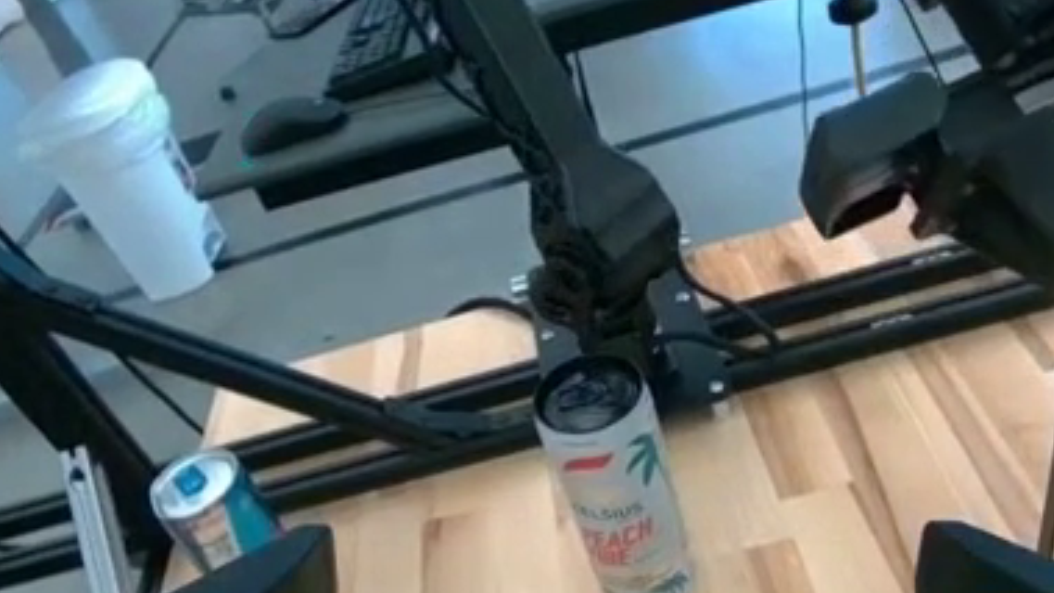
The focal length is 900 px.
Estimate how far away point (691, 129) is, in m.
2.64
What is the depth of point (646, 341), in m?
0.61
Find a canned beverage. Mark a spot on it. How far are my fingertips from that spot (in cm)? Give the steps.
Where the fingertips would meet: pixel (636, 554), depth ≈ 10.9 cm
Canned beverage: pixel (593, 396), depth ≈ 42.9 cm
Ahead = object depth − fingertip depth = 42.9 − 10.9 = 32.0 cm
Right of the fingertips ≈ 1.1 cm
Down from the fingertips ≈ -2.0 cm
Distance = √(ahead² + right² + down²) = √(32.0² + 1.1² + (-2.0)²) = 32.1 cm
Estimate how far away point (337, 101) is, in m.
1.02
